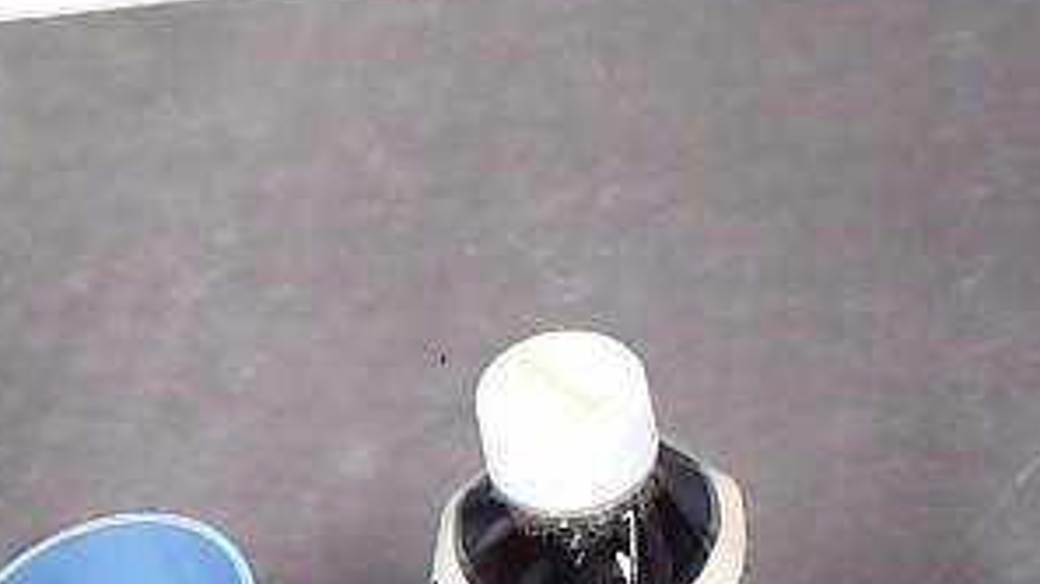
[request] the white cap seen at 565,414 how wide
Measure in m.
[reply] My estimate is 0.029 m.
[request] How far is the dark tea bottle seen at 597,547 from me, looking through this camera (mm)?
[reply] The dark tea bottle seen at 597,547 sits about 280 mm away.
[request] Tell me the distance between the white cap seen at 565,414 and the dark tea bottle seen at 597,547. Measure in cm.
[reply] My estimate is 2.7 cm.
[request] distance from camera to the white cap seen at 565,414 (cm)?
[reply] Estimated at 26.9 cm.
